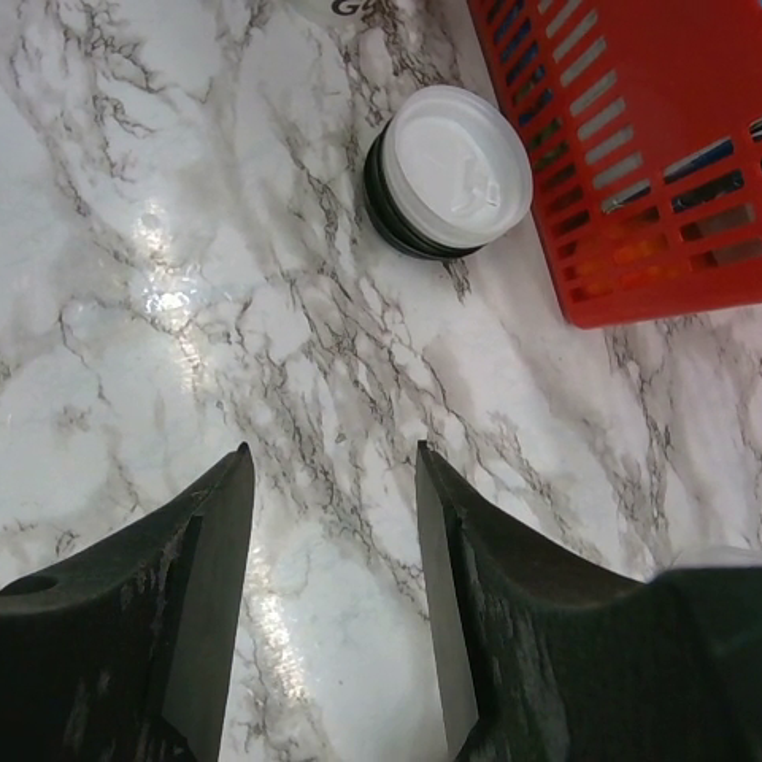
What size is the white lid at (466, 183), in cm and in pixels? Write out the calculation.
True size ≈ 9.1 cm
Endpoints: (407, 100), (502, 233)
Size in pixels = sqrt((502 - 407)^2 + (233 - 100)^2) = 163 px
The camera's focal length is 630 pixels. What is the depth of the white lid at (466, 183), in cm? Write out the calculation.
Distance = focal length * true size / size in pixels = 630 * 9.1 / 163 = 35.2 cm
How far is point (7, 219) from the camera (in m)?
0.316
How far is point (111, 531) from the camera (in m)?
0.313
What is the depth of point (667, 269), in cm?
31.7
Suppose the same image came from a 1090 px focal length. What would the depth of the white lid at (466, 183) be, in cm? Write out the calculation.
Distance = focal length * true size / size in pixels = 1090 * 9.1 / 163 = 60.9 cm
